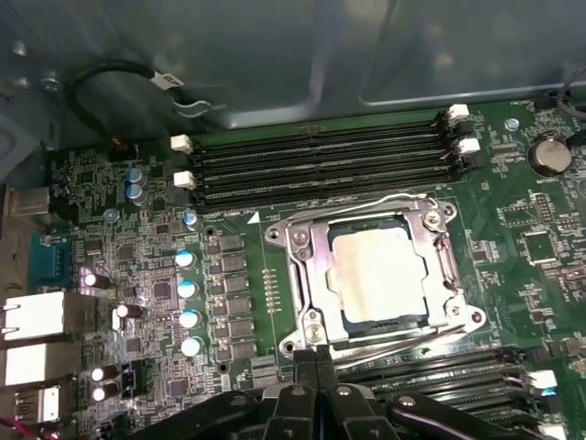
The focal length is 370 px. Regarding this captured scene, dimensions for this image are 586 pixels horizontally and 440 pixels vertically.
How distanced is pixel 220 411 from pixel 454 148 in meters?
0.167

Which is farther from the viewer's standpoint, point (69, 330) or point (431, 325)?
point (431, 325)

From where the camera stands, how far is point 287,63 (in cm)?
16.5

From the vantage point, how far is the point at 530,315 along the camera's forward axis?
182 mm

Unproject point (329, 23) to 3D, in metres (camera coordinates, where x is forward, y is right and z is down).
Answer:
(0.144, 0.015, -0.080)

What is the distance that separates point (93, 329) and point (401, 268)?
0.150m

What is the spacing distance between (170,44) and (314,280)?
0.395 feet

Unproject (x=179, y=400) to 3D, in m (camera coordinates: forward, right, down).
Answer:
(0.166, -0.051, 0.081)

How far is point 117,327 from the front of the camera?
6.68 inches

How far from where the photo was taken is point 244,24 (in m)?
0.140

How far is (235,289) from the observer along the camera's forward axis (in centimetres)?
17.3

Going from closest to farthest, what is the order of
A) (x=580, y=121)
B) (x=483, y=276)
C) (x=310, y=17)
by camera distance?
(x=310, y=17) < (x=483, y=276) < (x=580, y=121)

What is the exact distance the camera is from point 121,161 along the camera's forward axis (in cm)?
19.5

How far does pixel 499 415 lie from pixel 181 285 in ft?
0.516

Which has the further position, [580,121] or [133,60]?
[580,121]

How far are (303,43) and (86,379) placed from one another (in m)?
0.178

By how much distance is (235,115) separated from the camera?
19.8 cm

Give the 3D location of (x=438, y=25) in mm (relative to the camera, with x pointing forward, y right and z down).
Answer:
(152, 62, -84)

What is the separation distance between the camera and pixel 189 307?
176mm

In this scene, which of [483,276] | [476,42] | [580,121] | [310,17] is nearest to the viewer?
[310,17]

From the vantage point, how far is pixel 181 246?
0.604ft

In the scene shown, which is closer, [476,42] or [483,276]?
[476,42]
